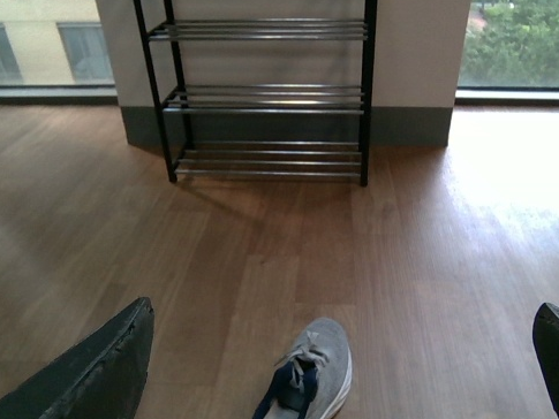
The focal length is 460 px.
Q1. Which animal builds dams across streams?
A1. The beaver

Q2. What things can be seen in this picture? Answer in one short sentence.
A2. There is a grey shoe, a metal rack, a wooden floor, a wall, windows and dark gripper fingers.

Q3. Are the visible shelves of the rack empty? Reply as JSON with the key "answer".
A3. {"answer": "yes"}

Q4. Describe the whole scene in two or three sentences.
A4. A single grey shoe with a white sole and a dark lining lies on a brown wooden floor. Behind it, an empty dark metal rack with three visible shelves stands against a pale wall, with windows on both sides. Dark gripper fingers show at the lower left and right edges.

Q5. Work out how far the spot at pixel (251, 385) is from the camera's viewpoint. Measure in inches. Number only.
A5. 26.4

